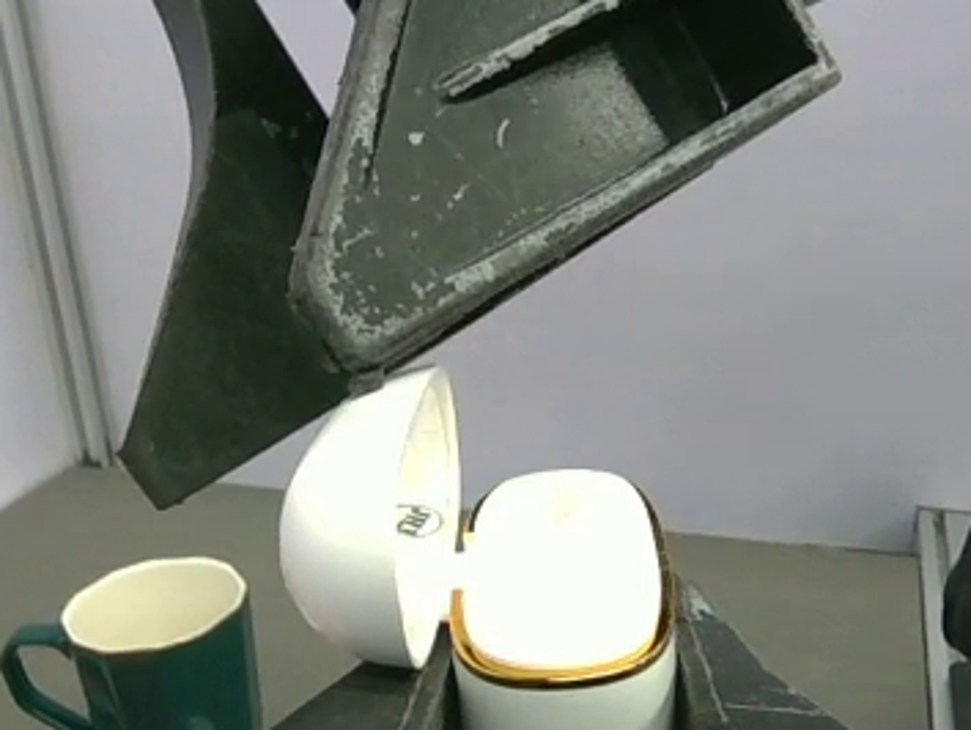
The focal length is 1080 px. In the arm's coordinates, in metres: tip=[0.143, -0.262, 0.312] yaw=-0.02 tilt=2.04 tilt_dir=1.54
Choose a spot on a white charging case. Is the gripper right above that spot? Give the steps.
White charging case: pixel (558, 591)
Going straight down, the gripper lands at: (569, 606)
Offset right in the image ≈ 0.000 m
Offset up in the image ≈ -0.029 m
Image right, in the arm's axes = (cos(yaw), sin(yaw)) = (cos(-0.02), sin(-0.02)) = (1.000, -0.020)
Image up, in the arm's axes = (-sin(yaw), cos(yaw)) = (0.020, 1.000)
Move = offset right * image right + offset up * image up = 0.000 * (1.000, -0.020) + (-0.029) * (0.020, 1.000) = (-0.001, -0.029) m
Target = tip + move = (0.143, -0.262) + (-0.001, -0.029) = (0.142, -0.291) m
Distance to move = sqrt((-0.001)^2 + (-0.029)^2) = 0.029 m
Lined up (within 0.02 m)? 0.029 >= 0.02, so no
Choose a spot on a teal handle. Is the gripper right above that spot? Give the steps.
Teal handle: pixel (34, 638)
Going straight down, the gripper lands at: (569, 606)
Offset right in the image ≈ -0.269 m
Offset up in the image ≈ 0.301 m (as if seen from straight overhead; perspective puts the point's pixel below the landing spot)
Image right, in the arm's axes = (cos(yaw), sin(yaw)) = (cos(-0.02), sin(-0.02)) = (1.000, -0.020)
Image up, in the arm's axes = (-sin(yaw), cos(yaw)) = (0.020, 1.000)
Move = offset right * image right + offset up * image up = -0.269 * (1.000, -0.020) + 0.301 * (0.020, 1.000) = (-0.263, 0.306) m
Target = tip + move = (0.143, -0.262) + (-0.263, 0.306) = (-0.120, 0.044) m
Distance to move = sqrt((-0.263)^2 + 0.306^2) = 0.403 m
Lined up (within 0.02 m)? 0.403 >= 0.02, so no
